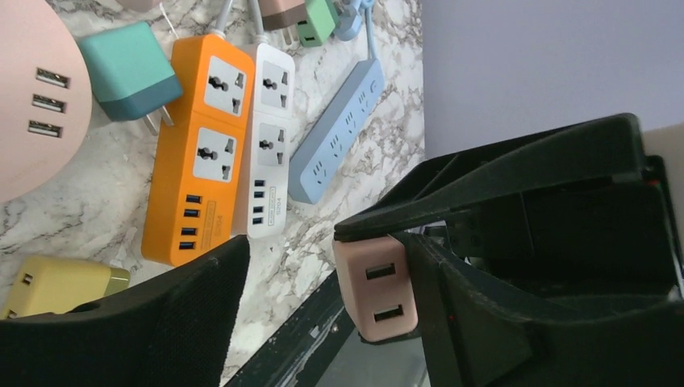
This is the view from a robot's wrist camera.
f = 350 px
To make more packing room between the gripper and the round pink power strip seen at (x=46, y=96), which direction should the round pink power strip be pushed, as seen from the camera, left or right? left
Which side of the gripper, right or left, faces toward the teal plug seen at (x=134, y=81) in the camera image? left
Swinging the camera left or right would put the round pink power strip closer to the centre of view. Which is it? left
